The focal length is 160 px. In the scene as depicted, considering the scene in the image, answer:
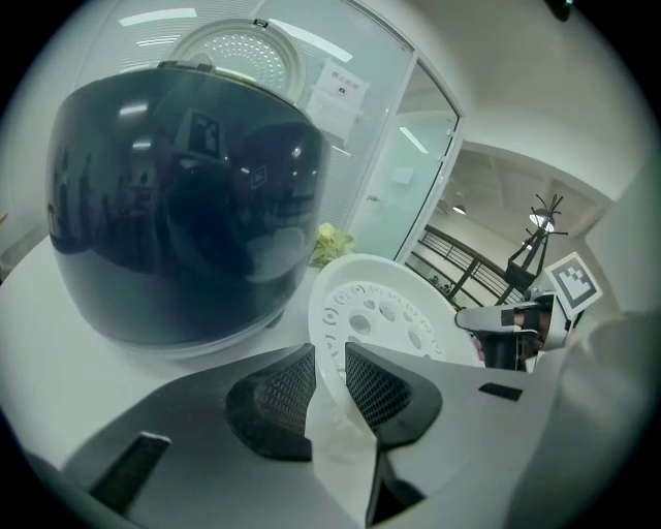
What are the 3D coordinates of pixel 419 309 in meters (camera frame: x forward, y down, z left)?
(0.211, 0.063, -0.135)

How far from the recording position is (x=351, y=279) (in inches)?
8.08

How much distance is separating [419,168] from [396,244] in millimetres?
877

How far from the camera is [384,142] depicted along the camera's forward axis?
37.87 inches

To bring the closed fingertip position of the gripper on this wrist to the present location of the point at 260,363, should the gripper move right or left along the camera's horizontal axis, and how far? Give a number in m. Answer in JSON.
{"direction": "left", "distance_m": 0.045}

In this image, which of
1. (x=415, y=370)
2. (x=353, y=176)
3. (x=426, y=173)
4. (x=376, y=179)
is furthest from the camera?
(x=426, y=173)

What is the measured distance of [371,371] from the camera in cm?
7.8

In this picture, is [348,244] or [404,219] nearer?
[348,244]

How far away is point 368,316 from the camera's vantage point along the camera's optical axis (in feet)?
0.60

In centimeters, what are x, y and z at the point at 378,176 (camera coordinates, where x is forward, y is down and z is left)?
(120.6, -78.6, -42.2)

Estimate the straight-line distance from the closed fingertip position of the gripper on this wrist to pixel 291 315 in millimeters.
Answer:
133

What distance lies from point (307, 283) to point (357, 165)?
1.09 m

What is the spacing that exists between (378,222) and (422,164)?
0.78m

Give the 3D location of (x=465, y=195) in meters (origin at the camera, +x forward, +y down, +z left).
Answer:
(3.511, -2.101, -3.984)

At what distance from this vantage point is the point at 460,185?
3428mm

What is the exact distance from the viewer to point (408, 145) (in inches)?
43.74

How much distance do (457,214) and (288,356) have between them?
19.680 ft

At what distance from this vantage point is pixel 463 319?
6.13 inches

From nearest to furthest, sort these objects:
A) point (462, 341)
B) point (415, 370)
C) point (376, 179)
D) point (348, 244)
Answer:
point (415, 370) < point (462, 341) < point (348, 244) < point (376, 179)

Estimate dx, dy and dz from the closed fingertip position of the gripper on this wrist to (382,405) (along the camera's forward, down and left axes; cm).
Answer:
(-4.5, 2.0, -2.0)

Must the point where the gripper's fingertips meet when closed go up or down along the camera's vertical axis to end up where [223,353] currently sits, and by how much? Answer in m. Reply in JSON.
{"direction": "down", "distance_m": 0.043}

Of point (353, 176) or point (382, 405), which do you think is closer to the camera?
point (382, 405)

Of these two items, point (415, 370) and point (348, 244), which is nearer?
point (415, 370)

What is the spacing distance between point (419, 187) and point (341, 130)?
1.10 metres

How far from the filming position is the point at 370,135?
908 millimetres

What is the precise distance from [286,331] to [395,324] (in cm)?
14.6

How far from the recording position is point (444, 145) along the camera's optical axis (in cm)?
122.3
